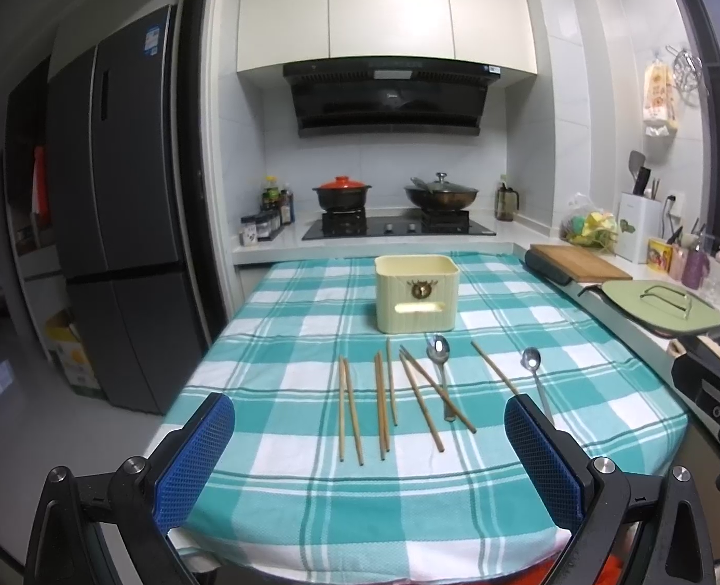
Query: Which one's further back, pixel (469,377) or pixel (370,534)?
Result: Between pixel (469,377) and pixel (370,534), the one lying at greater depth is pixel (469,377).
Query: Of pixel (334,148) and the checked tablecloth @ (320,506), which lies nearer to the camera?
Result: Of the two, pixel (334,148) and the checked tablecloth @ (320,506), the one nearest the camera is the checked tablecloth @ (320,506).
Query: Give an estimate of the distance between pixel (168,354) and pixel (469,377).
Result: The direct distance between pixel (168,354) and pixel (469,377) works out to 121.0 centimeters.
